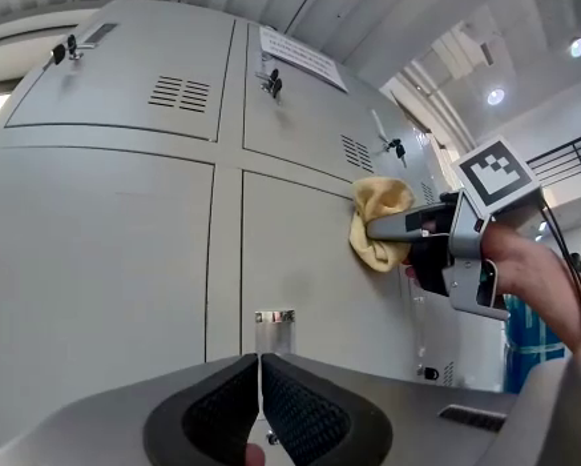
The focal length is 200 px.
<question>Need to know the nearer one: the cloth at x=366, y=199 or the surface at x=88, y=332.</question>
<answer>The surface at x=88, y=332, I think.</answer>
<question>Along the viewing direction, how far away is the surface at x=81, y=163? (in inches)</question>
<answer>Maybe 4.7 in.</answer>
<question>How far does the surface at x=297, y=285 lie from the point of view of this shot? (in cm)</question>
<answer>Roughly 20.0 cm from the viewpoint.</answer>
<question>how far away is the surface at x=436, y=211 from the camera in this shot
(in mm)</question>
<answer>191 mm from the camera.</answer>
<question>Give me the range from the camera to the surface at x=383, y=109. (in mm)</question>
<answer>It's 531 mm away.</answer>
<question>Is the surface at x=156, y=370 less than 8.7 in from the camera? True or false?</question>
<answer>True</answer>
